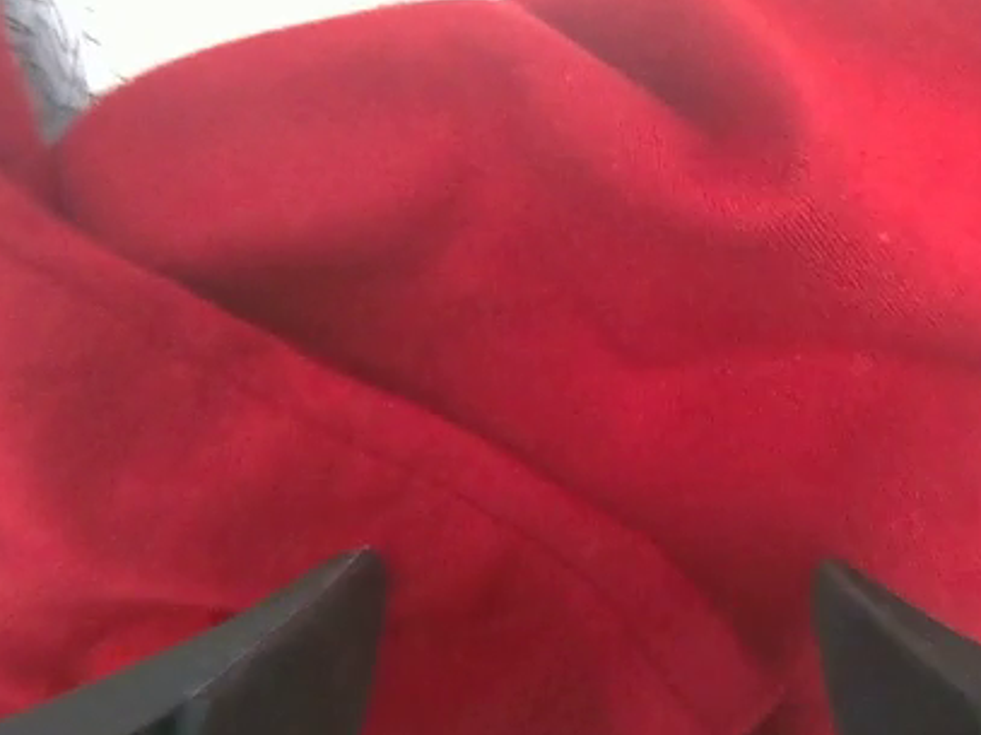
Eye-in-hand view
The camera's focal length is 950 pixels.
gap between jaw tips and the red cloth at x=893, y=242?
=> Around 2.6 inches
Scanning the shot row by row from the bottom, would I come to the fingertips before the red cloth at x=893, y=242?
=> Yes
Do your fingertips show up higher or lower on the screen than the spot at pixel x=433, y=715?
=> Higher
